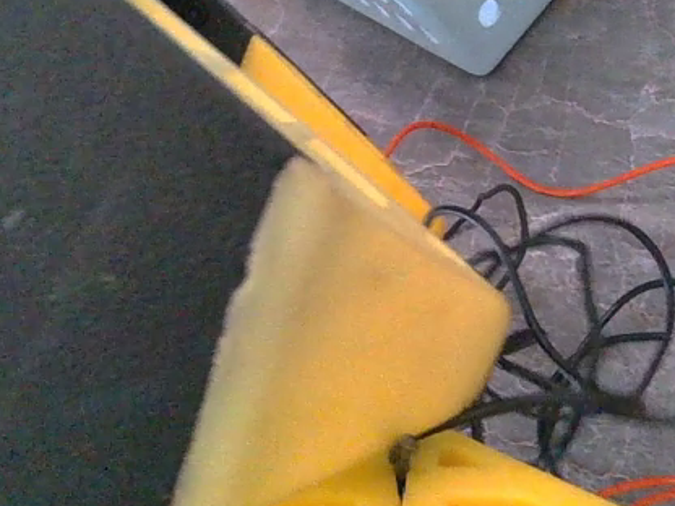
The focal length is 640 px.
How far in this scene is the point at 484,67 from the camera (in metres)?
0.205

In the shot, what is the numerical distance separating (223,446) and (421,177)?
167 millimetres

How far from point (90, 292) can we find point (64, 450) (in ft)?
0.042

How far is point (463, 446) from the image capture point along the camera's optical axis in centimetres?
8.2

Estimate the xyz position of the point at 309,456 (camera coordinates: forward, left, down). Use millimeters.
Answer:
(64, 3, 20)

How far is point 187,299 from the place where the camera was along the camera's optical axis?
0.052m

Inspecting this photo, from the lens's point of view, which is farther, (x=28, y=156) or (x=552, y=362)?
(x=552, y=362)

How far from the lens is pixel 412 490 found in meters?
0.073

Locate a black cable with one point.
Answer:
[575, 401]

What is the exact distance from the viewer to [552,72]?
0.642 ft

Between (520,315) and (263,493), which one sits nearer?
(263,493)

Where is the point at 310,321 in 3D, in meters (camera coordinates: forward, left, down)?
(0.056, 0.002, 0.006)

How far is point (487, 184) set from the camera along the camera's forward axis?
0.643ft

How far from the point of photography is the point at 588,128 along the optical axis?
0.181 metres

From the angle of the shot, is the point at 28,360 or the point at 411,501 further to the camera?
the point at 411,501

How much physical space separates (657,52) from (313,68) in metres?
0.145

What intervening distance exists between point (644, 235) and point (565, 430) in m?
0.054

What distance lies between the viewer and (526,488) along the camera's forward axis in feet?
0.232
